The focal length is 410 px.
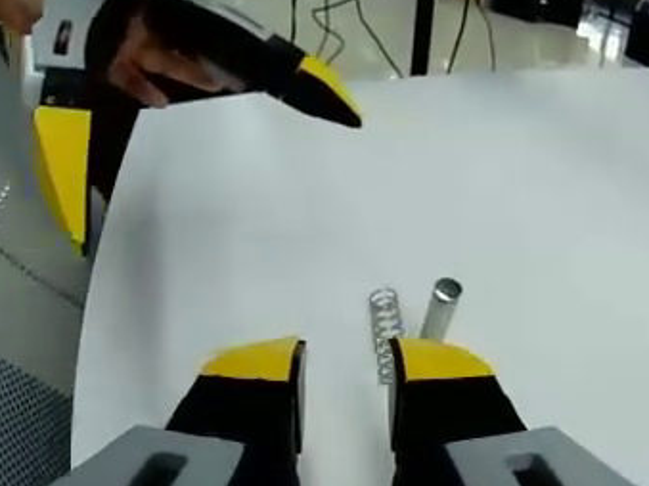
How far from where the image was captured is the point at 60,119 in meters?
0.109

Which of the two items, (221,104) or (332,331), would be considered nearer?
(332,331)

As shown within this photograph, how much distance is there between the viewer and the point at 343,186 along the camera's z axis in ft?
0.996

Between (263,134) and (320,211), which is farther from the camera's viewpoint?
(263,134)

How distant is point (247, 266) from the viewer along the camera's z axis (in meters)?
0.244

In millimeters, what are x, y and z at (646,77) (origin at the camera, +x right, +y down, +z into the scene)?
(595, -269, 524)

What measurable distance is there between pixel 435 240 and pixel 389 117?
7.04 inches

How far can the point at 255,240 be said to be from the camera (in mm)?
262

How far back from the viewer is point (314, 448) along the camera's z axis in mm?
162

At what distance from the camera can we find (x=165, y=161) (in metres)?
0.332

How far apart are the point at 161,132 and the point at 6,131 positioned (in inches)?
7.05

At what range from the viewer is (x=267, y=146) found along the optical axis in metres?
0.348

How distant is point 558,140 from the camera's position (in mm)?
352

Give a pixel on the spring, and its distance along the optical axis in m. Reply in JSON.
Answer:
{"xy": [381, 328], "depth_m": 0.207}

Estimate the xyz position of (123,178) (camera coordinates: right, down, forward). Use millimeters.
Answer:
(-172, -49, 315)

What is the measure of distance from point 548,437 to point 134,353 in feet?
0.641

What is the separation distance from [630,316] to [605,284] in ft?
0.099

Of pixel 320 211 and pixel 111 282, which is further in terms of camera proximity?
pixel 320 211
